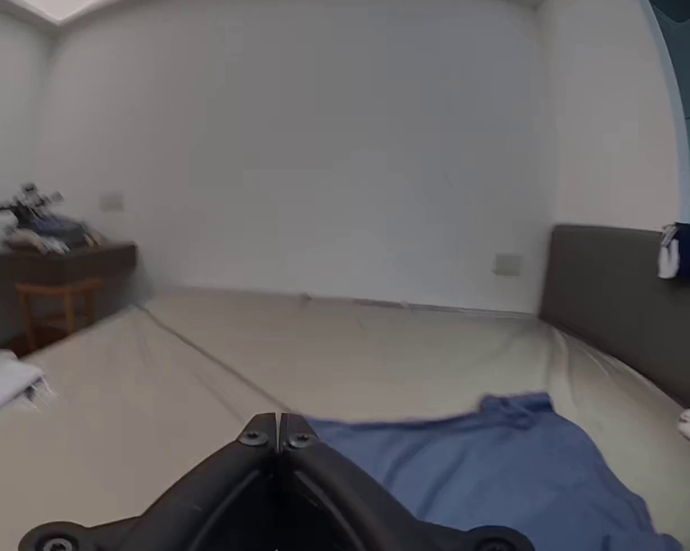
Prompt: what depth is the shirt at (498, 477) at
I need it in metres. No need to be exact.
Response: 0.46

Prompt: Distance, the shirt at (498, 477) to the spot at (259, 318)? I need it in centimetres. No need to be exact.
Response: 97

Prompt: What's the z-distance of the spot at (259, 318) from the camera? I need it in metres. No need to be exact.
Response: 1.19

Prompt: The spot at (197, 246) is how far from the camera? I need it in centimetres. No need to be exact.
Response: 151

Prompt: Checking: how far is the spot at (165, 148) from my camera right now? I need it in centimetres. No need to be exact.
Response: 141

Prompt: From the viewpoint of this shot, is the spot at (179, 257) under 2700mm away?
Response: yes

